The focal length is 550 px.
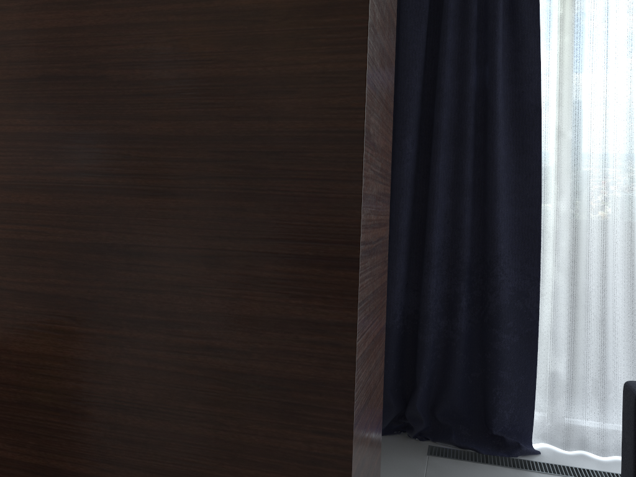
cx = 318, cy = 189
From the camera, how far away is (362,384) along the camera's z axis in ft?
4.15

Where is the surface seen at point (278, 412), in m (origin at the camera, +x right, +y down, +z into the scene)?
(-0.09, 0.50, 1.22)

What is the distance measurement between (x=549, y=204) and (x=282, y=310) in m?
1.91

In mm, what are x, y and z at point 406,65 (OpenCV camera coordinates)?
(447, -627, 2772)

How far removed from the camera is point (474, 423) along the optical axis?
2705 millimetres

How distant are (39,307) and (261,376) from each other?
616 millimetres

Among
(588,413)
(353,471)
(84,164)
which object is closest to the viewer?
(353,471)

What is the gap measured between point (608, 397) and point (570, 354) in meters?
0.25

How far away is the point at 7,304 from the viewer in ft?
4.67

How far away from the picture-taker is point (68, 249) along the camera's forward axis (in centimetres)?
138

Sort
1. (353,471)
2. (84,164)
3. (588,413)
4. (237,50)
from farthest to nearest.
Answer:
(588,413) > (84,164) > (237,50) > (353,471)

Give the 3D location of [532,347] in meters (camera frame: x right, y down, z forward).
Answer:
(1.03, 0.76, 2.63)

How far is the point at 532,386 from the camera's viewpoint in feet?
8.63

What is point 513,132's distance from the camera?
2692mm

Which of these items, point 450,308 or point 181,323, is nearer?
point 181,323

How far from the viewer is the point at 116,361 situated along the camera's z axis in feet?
4.37

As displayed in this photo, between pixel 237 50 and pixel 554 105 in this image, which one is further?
pixel 554 105

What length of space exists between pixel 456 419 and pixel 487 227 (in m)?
0.96

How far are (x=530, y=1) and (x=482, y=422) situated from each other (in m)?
2.08

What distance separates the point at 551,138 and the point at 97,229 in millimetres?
2193

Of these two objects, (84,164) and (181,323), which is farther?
(84,164)

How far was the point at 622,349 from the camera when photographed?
2573 millimetres

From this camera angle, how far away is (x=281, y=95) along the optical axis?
1251 millimetres
